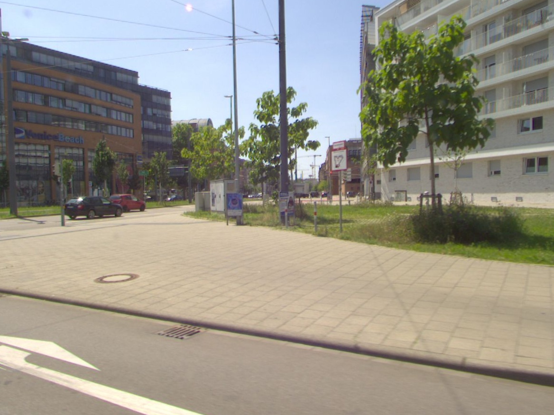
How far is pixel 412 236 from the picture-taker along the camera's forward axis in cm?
1184

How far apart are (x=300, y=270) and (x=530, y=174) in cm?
3535

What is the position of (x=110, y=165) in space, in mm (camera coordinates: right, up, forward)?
(-15210, 3742, 41981)

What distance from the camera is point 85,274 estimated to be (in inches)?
345

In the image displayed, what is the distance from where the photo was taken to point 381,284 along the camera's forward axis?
7.19 metres

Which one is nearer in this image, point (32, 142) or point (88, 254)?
point (88, 254)

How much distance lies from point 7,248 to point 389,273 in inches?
425

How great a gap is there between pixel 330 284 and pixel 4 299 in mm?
5083

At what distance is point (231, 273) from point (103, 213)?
82.6 feet

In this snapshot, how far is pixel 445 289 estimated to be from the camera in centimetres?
682

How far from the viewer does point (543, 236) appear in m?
12.7

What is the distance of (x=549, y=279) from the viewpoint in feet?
24.0

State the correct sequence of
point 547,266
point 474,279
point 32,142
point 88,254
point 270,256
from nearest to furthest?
point 474,279, point 547,266, point 270,256, point 88,254, point 32,142

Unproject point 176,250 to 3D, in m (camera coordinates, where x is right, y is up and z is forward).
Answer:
(-2.47, -1.02, 11.33)

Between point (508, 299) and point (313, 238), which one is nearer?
point (508, 299)

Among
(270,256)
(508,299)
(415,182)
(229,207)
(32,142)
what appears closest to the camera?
(508,299)

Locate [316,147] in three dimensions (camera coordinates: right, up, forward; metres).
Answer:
(1.76, 2.62, 21.22)

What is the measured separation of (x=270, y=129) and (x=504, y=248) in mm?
11974

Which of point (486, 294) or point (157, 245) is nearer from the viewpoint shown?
point (486, 294)

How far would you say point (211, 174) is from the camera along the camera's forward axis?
94.5 ft

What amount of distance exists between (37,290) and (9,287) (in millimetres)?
641

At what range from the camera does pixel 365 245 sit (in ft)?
37.6

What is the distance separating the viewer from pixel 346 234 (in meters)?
13.3
